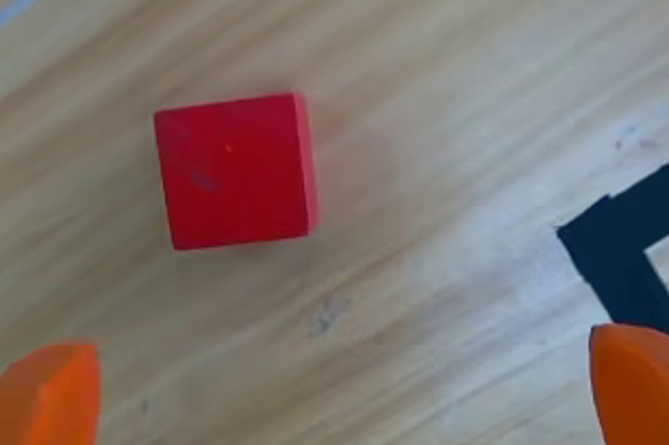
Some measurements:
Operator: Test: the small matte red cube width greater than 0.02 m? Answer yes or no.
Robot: Yes
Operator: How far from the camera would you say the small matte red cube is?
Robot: 0.236 m
